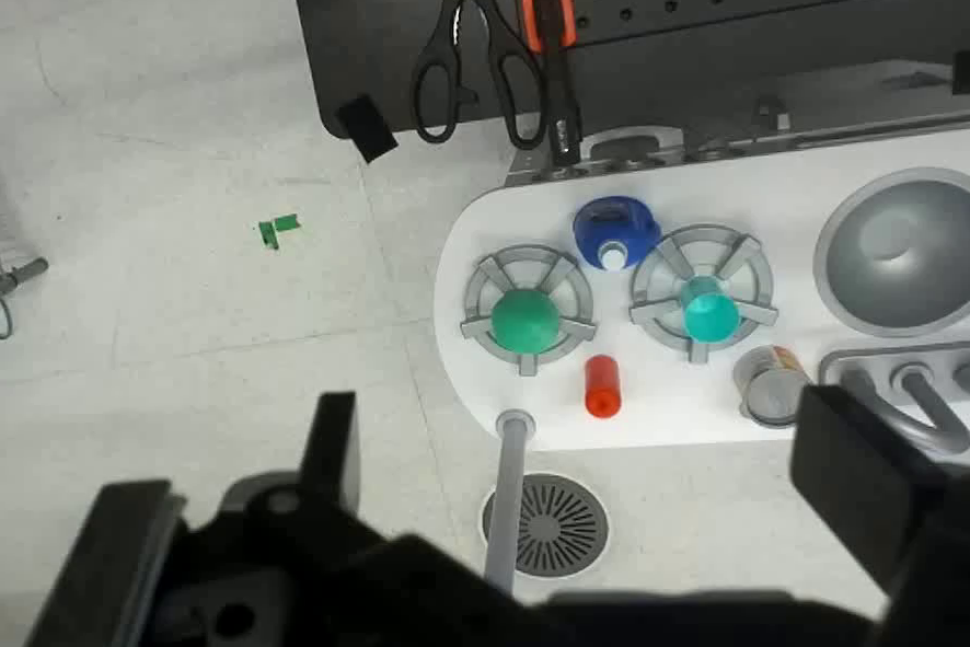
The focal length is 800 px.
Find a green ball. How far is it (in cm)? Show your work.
Position in the image: (526, 314)
Opposite edges: (492, 321), (558, 321)
Apparent span = 558 - 492 = 66 px
Physical span ≈ 6.5 cm
Depth = focal length · physical span / apparent span = 800 · 6.5 / 66 = 78.8 cm
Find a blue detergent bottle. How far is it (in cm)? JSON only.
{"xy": [618, 234], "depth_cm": 71.1}
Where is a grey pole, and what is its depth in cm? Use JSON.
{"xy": [516, 426], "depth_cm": 88.9}
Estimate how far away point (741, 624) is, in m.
0.092
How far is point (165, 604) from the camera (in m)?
0.104
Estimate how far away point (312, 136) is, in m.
1.271
